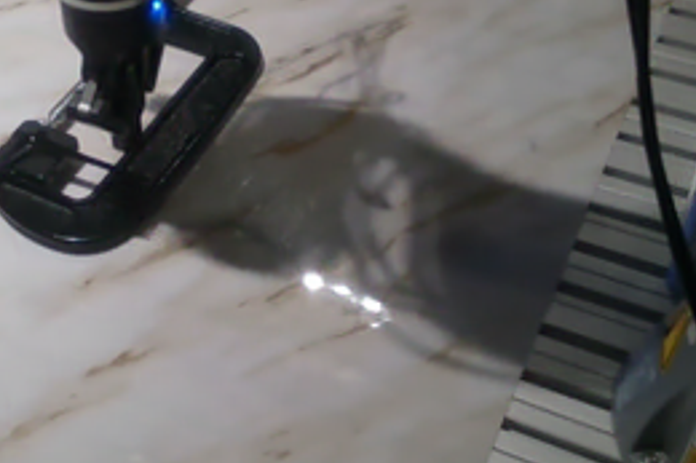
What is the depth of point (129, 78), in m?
0.931
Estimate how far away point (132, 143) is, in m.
0.989
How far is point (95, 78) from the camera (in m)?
0.904
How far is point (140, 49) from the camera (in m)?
0.933
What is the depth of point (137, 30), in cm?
88.0
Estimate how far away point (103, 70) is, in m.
0.899
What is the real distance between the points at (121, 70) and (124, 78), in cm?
0.8
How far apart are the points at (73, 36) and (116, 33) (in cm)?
3.5
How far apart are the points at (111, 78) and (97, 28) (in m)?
0.054
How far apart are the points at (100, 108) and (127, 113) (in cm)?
5.0
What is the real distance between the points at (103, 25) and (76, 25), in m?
0.022
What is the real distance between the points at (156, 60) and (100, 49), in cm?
9.9
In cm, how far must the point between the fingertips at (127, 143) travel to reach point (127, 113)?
5.4
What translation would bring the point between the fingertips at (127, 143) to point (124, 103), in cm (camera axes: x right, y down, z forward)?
0.4, -2.6, -6.4
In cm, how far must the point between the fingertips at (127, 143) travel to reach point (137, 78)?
7.0
